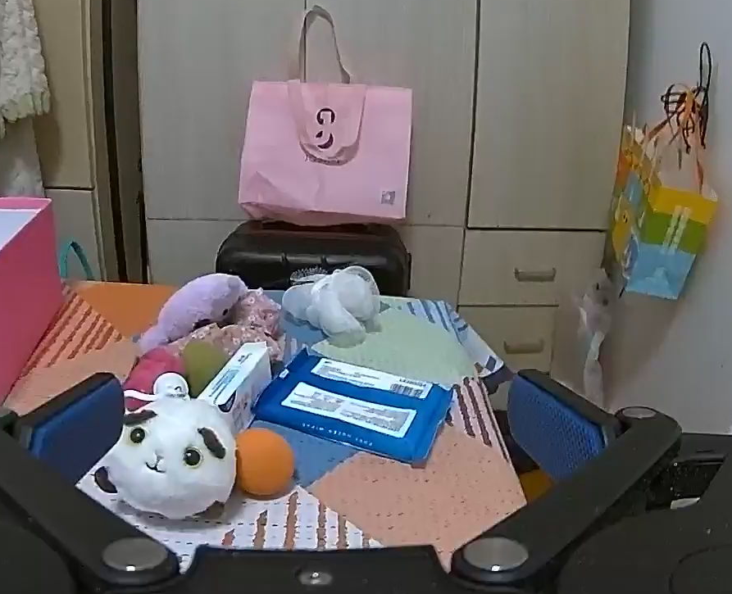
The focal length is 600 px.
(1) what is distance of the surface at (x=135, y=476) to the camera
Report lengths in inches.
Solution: 11 inches
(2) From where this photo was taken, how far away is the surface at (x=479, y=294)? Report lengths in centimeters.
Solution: 137 centimeters
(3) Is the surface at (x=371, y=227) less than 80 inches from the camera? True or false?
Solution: true
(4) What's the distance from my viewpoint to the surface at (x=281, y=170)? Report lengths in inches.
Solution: 43 inches
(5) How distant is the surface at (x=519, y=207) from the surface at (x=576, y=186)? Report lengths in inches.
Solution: 6 inches
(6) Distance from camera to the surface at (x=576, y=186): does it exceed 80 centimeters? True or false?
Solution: true
